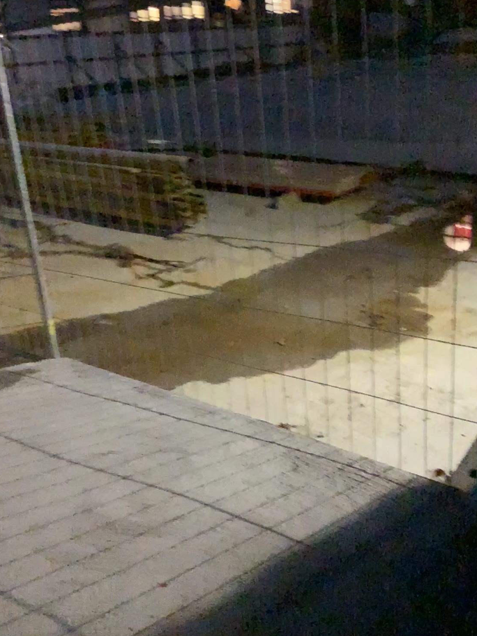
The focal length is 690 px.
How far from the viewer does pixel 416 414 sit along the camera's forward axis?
125 inches

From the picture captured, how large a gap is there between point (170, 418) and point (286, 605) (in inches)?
50.0

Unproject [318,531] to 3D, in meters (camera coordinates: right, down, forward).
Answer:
(0.26, 0.69, 2.21)

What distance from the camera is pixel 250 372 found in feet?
12.8

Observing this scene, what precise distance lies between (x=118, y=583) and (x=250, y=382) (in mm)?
1812

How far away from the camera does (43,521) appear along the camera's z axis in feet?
8.02

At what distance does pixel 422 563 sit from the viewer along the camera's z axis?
2017 millimetres

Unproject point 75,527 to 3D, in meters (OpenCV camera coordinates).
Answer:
(-0.57, 0.73, 2.39)

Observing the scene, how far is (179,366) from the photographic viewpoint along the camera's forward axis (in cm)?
417

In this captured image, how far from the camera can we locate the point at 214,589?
2016 mm

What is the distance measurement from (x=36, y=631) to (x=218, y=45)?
80.1 inches

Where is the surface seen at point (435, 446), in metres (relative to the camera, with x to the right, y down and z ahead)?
(0.89, 0.58, 3.08)

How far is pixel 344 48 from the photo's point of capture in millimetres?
2211

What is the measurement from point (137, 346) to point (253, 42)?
2453 mm

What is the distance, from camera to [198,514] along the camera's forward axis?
2.38m

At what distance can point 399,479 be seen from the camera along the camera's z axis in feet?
7.98

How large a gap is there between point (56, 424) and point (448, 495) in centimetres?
175
